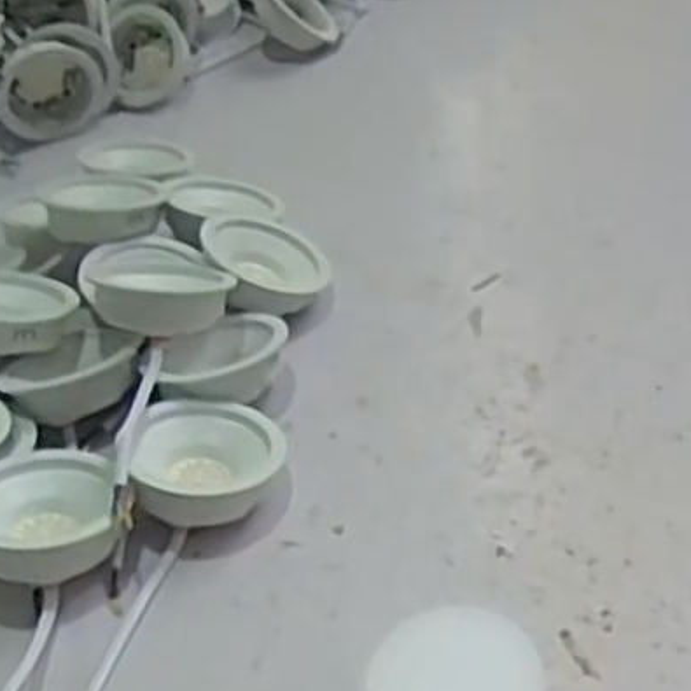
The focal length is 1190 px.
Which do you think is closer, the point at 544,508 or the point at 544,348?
the point at 544,508

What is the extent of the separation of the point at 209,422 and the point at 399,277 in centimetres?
15.2

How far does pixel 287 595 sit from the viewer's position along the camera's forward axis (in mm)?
489

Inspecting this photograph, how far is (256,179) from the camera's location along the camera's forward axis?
721 millimetres

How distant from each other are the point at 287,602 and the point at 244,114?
41.1cm

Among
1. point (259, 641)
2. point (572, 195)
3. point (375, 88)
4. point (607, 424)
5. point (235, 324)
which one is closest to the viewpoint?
point (259, 641)

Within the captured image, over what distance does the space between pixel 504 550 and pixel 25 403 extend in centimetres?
23.2

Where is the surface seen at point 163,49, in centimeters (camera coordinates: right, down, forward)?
(-13.2, -21.5, 85.7)

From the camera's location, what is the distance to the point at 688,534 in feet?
1.59

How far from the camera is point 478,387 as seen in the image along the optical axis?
57.1 cm

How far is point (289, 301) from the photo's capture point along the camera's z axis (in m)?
0.61

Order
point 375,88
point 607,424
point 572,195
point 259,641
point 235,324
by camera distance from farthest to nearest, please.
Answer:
point 375,88 > point 572,195 > point 235,324 > point 607,424 > point 259,641

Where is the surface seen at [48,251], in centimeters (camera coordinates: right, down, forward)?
(-16.3, -5.2, 66.0)

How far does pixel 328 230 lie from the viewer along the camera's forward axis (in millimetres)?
669

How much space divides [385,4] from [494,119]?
22.4 cm

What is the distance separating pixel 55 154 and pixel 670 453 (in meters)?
0.48

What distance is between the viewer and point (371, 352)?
597 mm

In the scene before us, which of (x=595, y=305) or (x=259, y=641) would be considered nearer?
(x=259, y=641)

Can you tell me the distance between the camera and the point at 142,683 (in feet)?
1.52

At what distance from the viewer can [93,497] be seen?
52.4cm

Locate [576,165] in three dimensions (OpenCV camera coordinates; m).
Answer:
(0.143, -0.112, 0.730)

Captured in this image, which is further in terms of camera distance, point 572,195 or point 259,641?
point 572,195

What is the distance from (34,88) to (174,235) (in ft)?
0.77
